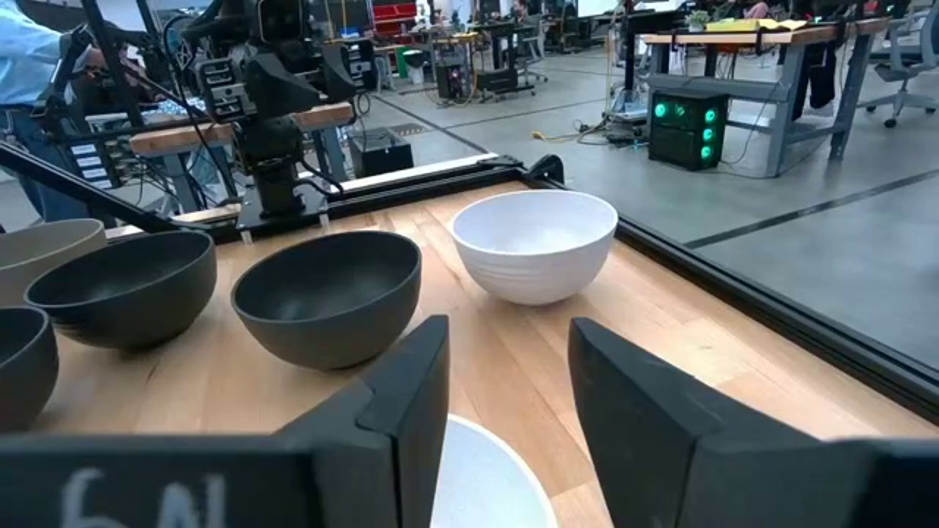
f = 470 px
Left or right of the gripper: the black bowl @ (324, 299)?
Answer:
Hmm, left.
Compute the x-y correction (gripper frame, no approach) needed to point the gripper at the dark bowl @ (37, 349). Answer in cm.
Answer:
The sideways and vertical offset from the gripper's axis to the dark bowl @ (37, 349) is 31.1 centimeters to the left and 11.6 centimeters down.
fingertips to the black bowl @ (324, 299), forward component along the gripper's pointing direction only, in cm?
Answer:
Around 29.0 centimeters forward.
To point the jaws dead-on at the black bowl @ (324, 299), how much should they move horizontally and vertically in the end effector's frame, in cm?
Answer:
You'd move 14.0 centimeters to the left and 12.6 centimeters down.
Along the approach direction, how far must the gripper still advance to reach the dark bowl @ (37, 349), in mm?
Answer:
That'd be 187 millimeters.
